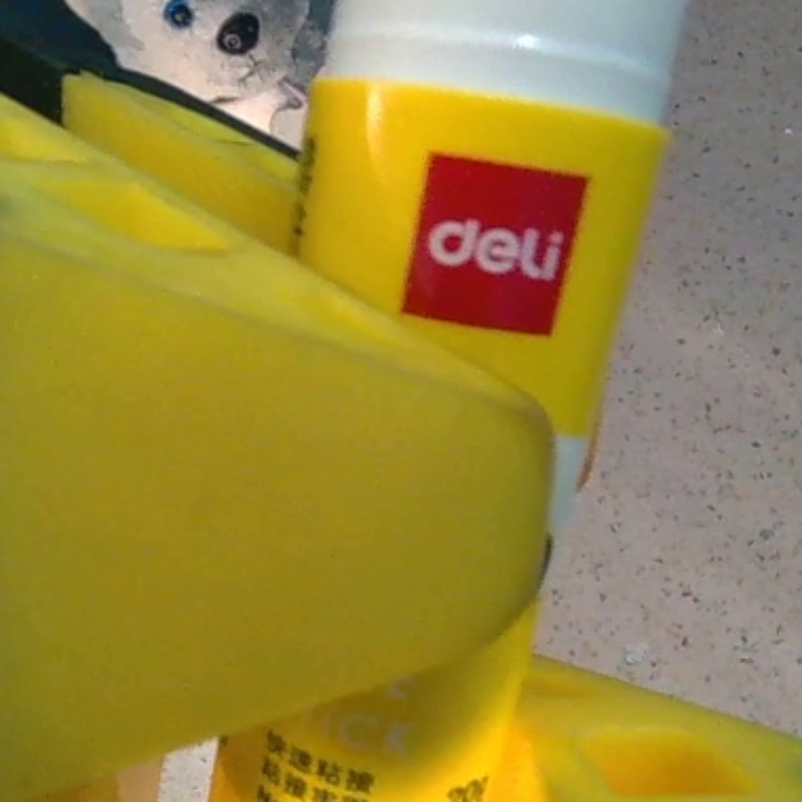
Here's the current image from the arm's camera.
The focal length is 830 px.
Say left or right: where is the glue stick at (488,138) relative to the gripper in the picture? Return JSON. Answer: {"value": "right"}
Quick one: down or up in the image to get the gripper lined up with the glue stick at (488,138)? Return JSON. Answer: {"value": "up"}
